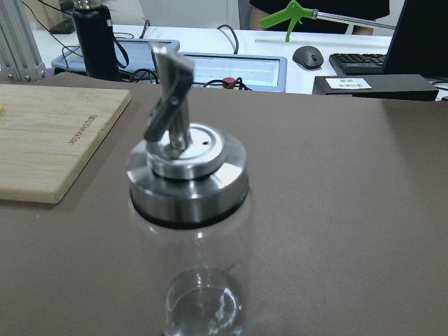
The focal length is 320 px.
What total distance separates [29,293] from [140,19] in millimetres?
1286

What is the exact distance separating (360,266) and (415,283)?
4.4 centimetres

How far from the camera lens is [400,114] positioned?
489mm

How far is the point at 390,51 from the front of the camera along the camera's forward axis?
1.708 feet

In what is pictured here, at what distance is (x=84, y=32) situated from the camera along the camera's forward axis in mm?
655

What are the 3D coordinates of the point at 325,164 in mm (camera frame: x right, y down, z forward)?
(123, -3, 394)

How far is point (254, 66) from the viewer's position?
81.9 centimetres

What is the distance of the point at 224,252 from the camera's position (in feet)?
0.964

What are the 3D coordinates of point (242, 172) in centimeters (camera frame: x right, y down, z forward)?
(0.9, 0.3, 16.7)

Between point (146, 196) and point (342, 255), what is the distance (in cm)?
20.6

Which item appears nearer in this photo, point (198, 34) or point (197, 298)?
point (197, 298)

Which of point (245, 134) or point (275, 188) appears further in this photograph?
point (245, 134)

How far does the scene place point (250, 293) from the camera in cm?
26.4

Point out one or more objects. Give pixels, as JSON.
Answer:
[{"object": "little clear sauce", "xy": [203, 311]}]

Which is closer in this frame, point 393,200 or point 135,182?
point 135,182

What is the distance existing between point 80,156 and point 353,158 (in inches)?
13.00

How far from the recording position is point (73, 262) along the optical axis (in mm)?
285

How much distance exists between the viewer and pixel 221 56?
870mm
